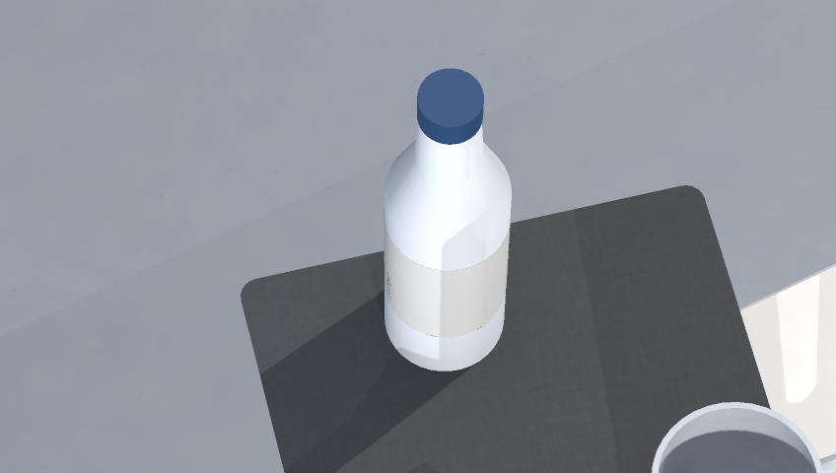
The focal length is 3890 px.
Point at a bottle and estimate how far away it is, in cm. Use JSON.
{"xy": [447, 232], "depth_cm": 180.5}
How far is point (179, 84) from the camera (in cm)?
269.5
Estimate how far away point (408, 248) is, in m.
1.827
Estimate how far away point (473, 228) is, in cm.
180.7
